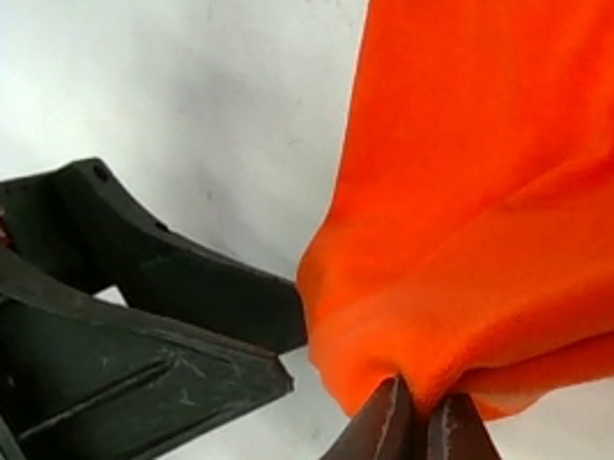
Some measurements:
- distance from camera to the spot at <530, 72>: 9.5 inches
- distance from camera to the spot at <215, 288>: 13.8 inches
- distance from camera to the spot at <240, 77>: 15.8 inches
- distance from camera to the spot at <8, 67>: 26.6 inches
